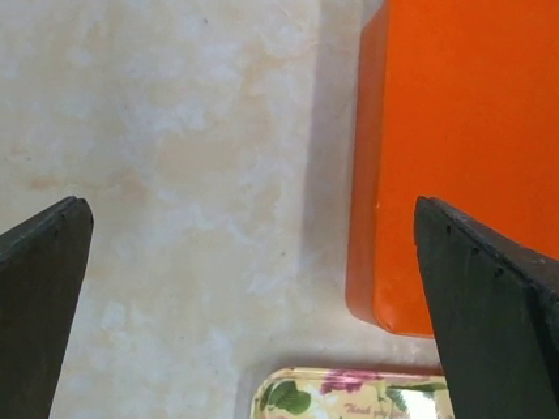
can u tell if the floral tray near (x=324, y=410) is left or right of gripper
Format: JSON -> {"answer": "right"}
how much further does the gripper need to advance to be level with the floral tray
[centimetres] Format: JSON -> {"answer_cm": 1.1}
